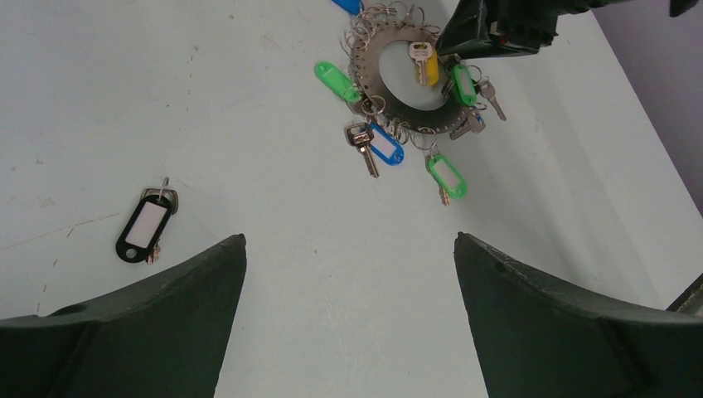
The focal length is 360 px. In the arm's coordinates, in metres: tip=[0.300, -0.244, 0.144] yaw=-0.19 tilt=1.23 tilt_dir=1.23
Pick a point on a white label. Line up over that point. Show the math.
White label: pixel (150, 217)
Where the gripper would land: (281, 279)
Offset right in the image: about -0.093 m
Offset up in the image: about 0.036 m
Image right, in the arm's axes = (cos(yaw), sin(yaw)) = (cos(-0.19), sin(-0.19)) = (0.982, -0.189)
Image up, in the arm's axes = (-sin(yaw), cos(yaw)) = (0.189, 0.982)
Move = offset right * image right + offset up * image up = -0.093 * (0.982, -0.189) + 0.036 * (0.189, 0.982) = (-0.085, 0.053) m
Goal = tip + move = (0.300, -0.244) + (-0.085, 0.053) = (0.215, -0.191) m
Length of the move = sqrt((-0.085)^2 + 0.053^2) = 0.100 m
Lined up already (within 0.02 m)? 0.100 >= 0.02, so no
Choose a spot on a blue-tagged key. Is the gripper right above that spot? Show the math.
Blue-tagged key: pixel (386, 148)
Where the gripper would land: (281, 279)
Offset right in the image: about 0.090 m
Offset up in the image: about 0.124 m
Image right, in the arm's axes = (cos(yaw), sin(yaw)) = (cos(-0.19), sin(-0.19)) = (0.982, -0.189)
Image up, in the arm's axes = (-sin(yaw), cos(yaw)) = (0.189, 0.982)
Move = offset right * image right + offset up * image up = 0.090 * (0.982, -0.189) + 0.124 * (0.189, 0.982) = (0.112, 0.105) m
Goal = tip + move = (0.300, -0.244) + (0.112, 0.105) = (0.412, -0.139) m
Length of the move = sqrt(0.112^2 + 0.105^2) = 0.154 m
Lined up (within 0.02 m)? 0.154 >= 0.02, so no
